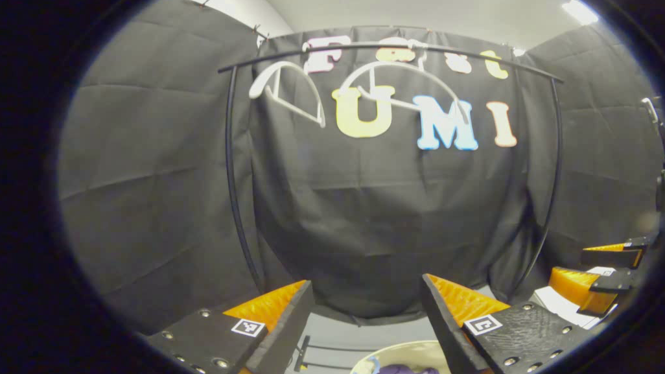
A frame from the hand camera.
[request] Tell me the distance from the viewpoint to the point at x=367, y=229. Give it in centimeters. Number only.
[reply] 85.6
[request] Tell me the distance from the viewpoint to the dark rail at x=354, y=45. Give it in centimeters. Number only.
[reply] 33.4
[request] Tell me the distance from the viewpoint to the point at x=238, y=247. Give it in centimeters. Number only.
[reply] 98.0
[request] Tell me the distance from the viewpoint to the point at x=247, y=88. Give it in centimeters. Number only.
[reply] 103.4
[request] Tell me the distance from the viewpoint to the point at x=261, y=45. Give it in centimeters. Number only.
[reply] 105.5
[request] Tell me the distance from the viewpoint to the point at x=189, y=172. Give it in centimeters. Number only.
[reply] 76.5
